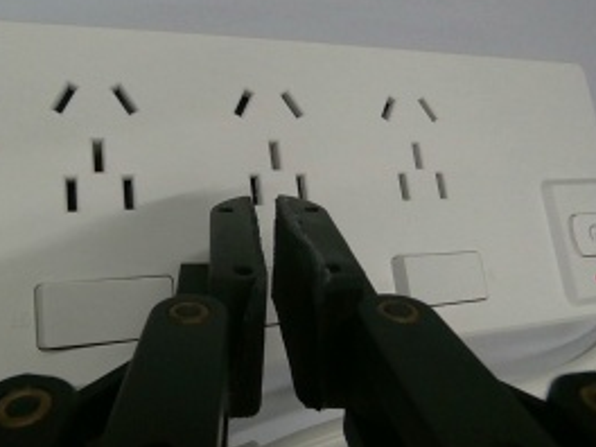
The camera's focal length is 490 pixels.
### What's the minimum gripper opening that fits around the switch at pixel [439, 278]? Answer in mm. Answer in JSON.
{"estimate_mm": 13}

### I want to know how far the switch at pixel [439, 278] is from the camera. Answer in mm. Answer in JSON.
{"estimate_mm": 130}

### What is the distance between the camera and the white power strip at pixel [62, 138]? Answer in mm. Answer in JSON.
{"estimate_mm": 109}

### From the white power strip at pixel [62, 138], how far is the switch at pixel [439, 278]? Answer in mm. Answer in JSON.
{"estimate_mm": 101}

